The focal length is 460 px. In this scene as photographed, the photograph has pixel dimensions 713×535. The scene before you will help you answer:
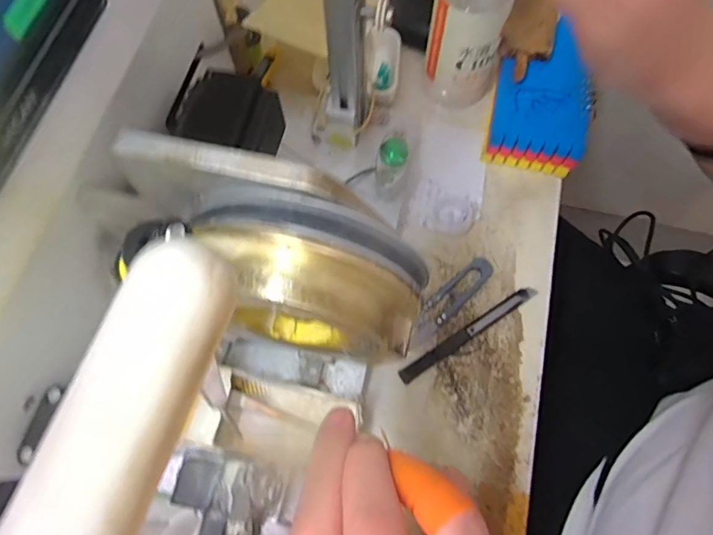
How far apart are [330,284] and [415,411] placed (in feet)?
0.640

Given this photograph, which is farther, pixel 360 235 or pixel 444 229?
pixel 444 229

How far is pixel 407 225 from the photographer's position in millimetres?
400

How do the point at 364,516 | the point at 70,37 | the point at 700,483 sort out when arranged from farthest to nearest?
the point at 700,483 → the point at 70,37 → the point at 364,516

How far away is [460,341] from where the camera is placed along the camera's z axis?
0.362 metres

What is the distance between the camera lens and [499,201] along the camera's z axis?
40.5 centimetres

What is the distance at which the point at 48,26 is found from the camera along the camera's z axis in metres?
0.169

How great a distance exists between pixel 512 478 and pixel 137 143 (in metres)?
0.316

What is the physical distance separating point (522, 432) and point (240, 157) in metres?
0.282

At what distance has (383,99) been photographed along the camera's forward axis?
0.417 meters

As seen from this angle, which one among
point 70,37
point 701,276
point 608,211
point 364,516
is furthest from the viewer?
point 608,211

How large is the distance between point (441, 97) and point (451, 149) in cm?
5.3

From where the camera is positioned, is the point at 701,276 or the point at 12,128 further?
the point at 701,276

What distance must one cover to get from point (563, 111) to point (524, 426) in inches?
10.27

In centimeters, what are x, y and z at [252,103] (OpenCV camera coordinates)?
(-6.8, -10.8, 30.7)

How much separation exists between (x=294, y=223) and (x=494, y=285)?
0.248m

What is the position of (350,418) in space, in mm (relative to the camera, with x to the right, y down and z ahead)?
(-2, 66, 201)

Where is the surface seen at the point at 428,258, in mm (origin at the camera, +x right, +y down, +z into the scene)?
(61, -7, 389)

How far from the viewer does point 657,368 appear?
485mm

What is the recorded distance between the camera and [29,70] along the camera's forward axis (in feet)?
0.536

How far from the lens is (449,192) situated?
408mm

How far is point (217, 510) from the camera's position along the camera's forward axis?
0.205m

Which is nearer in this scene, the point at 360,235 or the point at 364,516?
the point at 364,516
